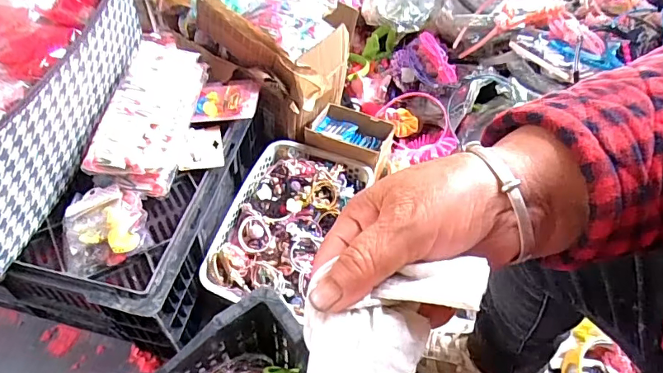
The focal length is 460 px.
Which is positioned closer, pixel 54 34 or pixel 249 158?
pixel 54 34

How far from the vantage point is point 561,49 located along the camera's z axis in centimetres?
86.1

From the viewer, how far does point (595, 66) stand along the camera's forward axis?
85.1 cm

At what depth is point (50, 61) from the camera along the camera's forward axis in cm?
53.5

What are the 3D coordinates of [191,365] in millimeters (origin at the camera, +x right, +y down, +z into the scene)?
(-146, 187, 486)

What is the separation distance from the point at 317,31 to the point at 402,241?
619mm

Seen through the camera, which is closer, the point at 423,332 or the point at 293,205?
the point at 423,332

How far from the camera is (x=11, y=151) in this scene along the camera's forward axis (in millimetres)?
473

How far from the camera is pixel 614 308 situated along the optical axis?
1.253 feet

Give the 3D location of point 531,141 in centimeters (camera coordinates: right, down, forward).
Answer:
(9.8, -2.2, 22.8)

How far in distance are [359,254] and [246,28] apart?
0.567 meters

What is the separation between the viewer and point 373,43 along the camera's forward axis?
1031mm

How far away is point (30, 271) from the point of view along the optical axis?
1.813 ft

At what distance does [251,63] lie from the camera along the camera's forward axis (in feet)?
2.450

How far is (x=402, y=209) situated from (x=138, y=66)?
1.863ft

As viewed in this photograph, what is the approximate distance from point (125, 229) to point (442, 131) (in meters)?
0.595

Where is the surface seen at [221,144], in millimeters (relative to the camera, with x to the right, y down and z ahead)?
(-161, -61, 678)

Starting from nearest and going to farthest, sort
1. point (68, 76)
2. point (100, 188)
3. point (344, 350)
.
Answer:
point (344, 350), point (68, 76), point (100, 188)

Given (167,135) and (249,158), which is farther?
(249,158)

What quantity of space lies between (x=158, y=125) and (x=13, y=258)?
22.6 cm

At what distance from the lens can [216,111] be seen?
2.330ft

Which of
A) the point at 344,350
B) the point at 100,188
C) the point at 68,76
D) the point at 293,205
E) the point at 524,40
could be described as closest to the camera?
the point at 344,350

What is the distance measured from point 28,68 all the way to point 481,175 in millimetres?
525
